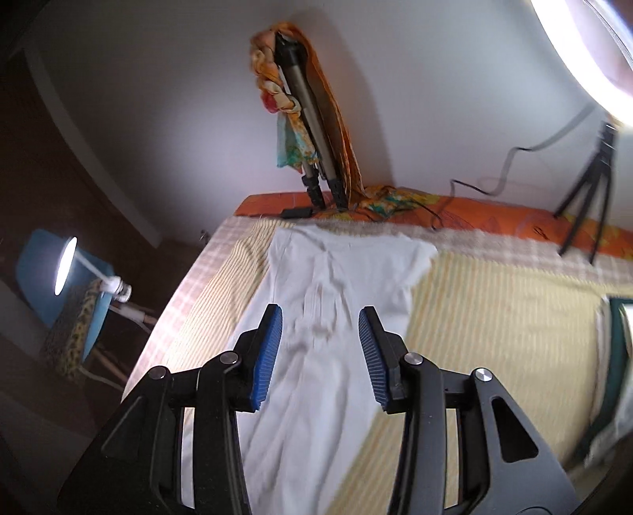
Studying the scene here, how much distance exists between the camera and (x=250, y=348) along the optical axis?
8.5cm

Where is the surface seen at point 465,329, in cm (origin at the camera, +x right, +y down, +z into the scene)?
(17.9, 9.5, 24.7)

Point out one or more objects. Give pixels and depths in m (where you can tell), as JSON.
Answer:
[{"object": "garment", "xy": [340, 301], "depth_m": 0.339}, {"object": "small tripod", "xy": [589, 198]}, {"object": "lamp", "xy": [65, 261]}]

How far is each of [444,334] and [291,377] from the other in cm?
20.1

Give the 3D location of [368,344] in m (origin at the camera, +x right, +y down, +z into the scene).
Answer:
(0.023, 0.041, 0.101)

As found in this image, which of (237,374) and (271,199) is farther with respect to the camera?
(271,199)

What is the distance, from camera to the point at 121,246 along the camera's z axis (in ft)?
4.121

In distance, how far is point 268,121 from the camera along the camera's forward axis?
422 millimetres

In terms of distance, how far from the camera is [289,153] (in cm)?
38.1

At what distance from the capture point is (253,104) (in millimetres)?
396

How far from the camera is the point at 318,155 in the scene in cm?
37.4

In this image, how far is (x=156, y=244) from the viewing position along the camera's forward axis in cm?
148.6

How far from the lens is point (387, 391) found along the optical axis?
0.068 meters

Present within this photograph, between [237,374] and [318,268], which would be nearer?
[237,374]

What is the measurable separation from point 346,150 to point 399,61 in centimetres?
17.0

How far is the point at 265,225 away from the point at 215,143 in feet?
0.830

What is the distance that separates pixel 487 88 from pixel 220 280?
22.46 inches

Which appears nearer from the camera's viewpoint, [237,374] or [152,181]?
[237,374]
